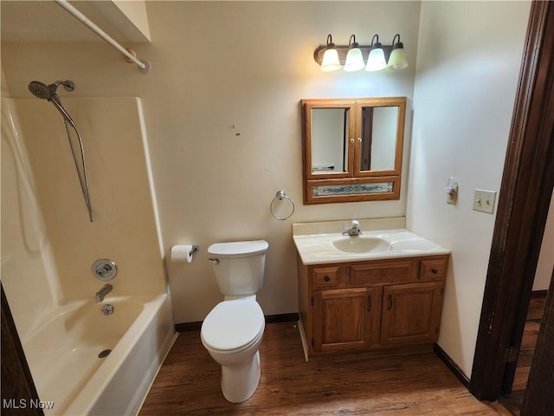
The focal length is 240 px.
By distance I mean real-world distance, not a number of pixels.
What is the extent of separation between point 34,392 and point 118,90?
170cm

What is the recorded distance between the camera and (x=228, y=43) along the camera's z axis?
1.63m

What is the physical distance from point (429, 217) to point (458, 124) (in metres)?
0.63

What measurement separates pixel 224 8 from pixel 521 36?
162 cm

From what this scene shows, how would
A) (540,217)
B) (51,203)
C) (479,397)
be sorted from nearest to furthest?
(540,217) → (479,397) → (51,203)

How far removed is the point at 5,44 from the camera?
57.8 inches

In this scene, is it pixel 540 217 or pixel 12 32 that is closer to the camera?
pixel 540 217

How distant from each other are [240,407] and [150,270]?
44.0 inches

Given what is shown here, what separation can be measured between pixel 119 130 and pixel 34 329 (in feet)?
4.64

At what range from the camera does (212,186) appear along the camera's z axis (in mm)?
1816

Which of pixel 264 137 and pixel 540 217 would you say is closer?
pixel 540 217

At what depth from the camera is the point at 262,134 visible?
1.77m

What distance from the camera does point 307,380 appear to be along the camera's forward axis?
61.5 inches

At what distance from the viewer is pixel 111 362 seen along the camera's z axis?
49.3 inches

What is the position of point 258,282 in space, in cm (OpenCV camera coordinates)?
(-14, 57, 183)

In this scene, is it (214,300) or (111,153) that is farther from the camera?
(214,300)

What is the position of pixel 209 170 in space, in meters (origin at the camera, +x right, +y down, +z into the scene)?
(-0.51, -0.28, 1.79)

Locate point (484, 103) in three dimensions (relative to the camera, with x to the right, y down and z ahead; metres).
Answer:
(1.06, -0.53, 1.22)

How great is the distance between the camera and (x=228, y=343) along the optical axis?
1280 mm

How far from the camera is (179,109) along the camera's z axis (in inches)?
66.3

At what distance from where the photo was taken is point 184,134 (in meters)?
1.72

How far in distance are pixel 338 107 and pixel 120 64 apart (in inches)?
59.1

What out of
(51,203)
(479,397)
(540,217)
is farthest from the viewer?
(51,203)
